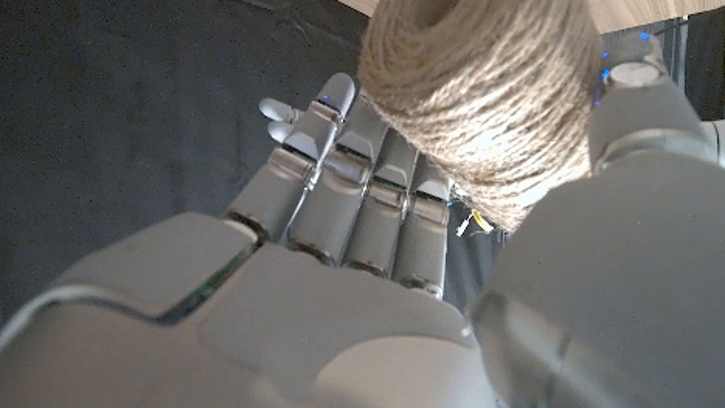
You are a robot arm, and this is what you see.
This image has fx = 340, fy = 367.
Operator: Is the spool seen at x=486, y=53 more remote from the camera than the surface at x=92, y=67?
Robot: no
